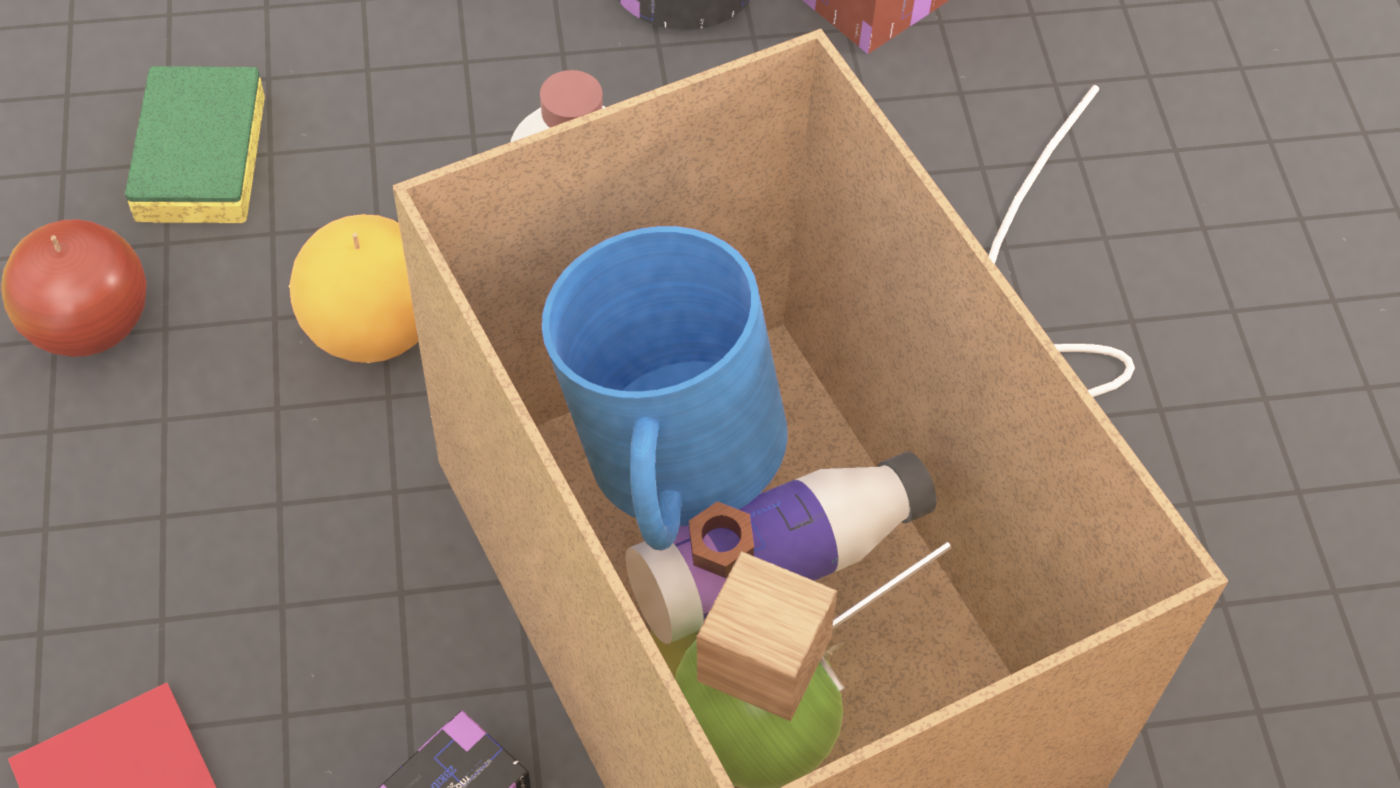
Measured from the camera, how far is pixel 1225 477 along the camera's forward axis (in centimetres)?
95.8

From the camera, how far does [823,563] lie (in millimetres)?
814

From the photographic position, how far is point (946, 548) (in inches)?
30.76

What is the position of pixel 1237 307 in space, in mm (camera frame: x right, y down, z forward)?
(291, -47, 1016)

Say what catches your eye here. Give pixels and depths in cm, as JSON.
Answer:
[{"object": "mug", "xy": [660, 339], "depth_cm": 84.2}, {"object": "sponge", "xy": [196, 145], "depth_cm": 102.3}]

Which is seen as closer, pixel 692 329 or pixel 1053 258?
pixel 692 329

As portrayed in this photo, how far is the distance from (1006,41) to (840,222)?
0.992ft

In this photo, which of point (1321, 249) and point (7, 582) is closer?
point (7, 582)

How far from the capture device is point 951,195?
105.2cm

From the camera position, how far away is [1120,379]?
3.226 ft

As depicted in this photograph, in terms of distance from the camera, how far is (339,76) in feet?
3.562

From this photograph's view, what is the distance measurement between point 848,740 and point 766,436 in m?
0.167

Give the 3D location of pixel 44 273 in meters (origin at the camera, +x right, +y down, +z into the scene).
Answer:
(-0.323, -0.059, 0.927)

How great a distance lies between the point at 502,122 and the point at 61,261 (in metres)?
0.263

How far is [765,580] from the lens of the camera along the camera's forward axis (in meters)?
0.736

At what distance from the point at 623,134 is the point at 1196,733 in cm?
38.7

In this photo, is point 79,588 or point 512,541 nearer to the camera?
point 512,541

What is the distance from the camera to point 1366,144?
1.082 m
